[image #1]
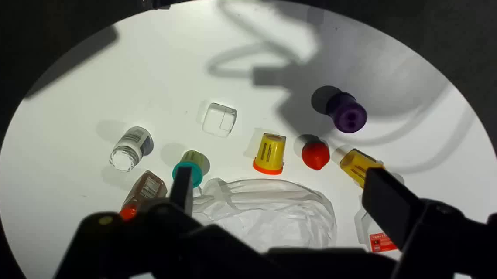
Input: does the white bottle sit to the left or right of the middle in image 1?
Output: left
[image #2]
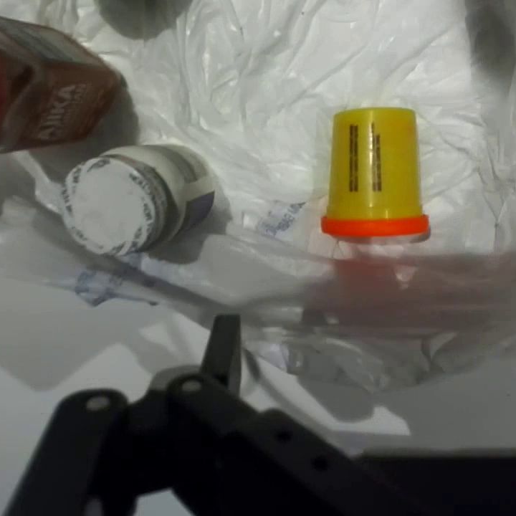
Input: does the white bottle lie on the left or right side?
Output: left
